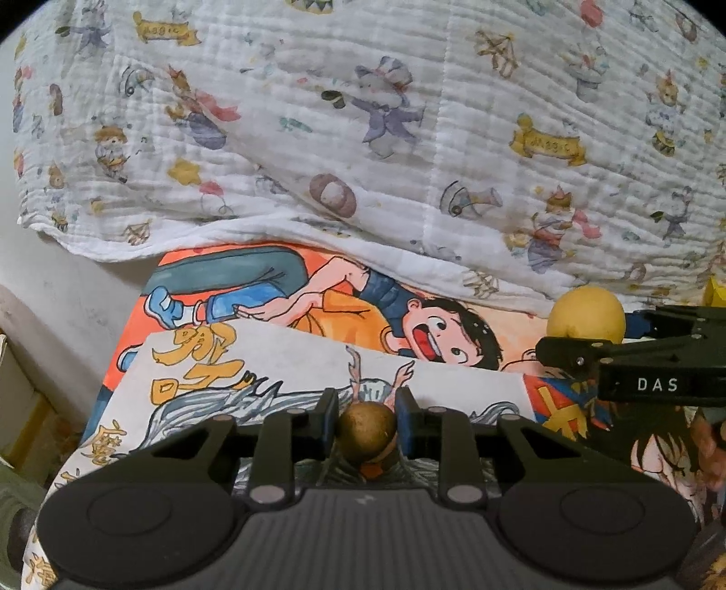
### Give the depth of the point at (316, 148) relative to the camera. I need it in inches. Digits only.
8.7

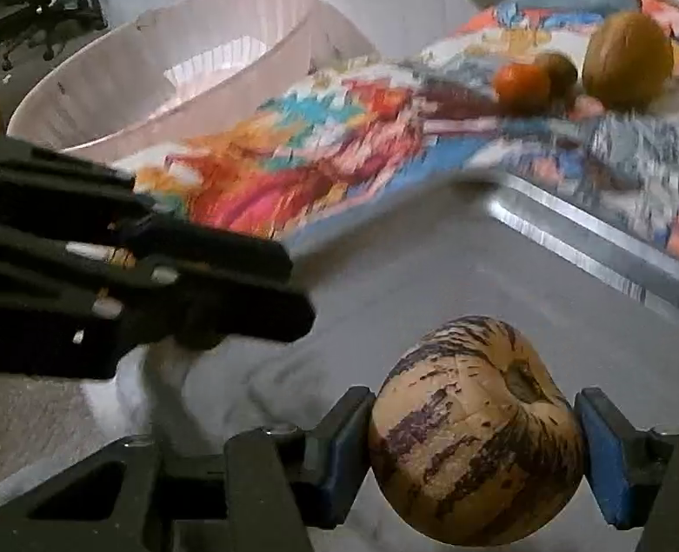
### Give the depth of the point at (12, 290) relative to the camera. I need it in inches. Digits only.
5.6

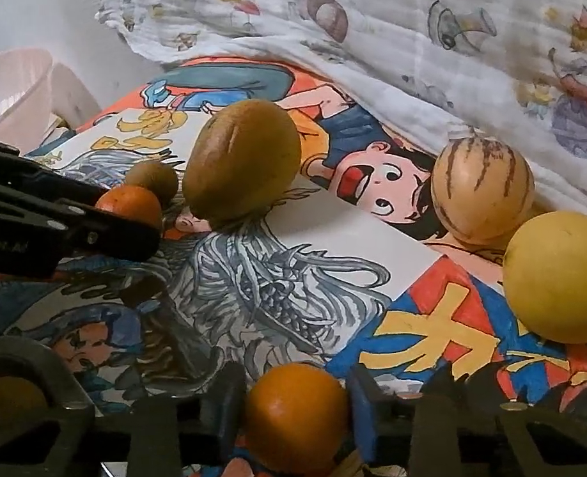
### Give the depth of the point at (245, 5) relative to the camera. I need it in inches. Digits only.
14.9

